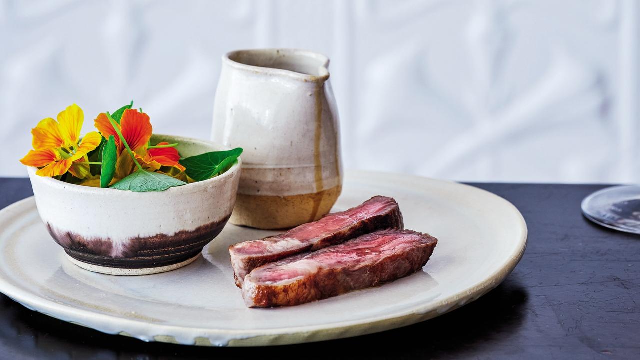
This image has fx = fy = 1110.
[request] The ceramic jug near (280,135) is how far from the camera?
[reply] 631 mm.
[request] I need the actual distance from the bowl foot ring near (130,270) to the sliced steak near (338,268), not the on-screen one.
[reply] 111 mm.
[request] I want the one farther from the camera, the bowl foot ring near (130,270) or the spot at (636,200).
[reply] The spot at (636,200).
[request] What's the distance from my viewpoint to the bowl with dark glaze near (137,218)?
[reply] 556 mm.
[request] Estimate depth: the sliced steak near (338,268).
[reply] 542 mm.
[request] Is it more than 1000 mm from the camera to the spot at (324,270)? True or false?
[reply] False.
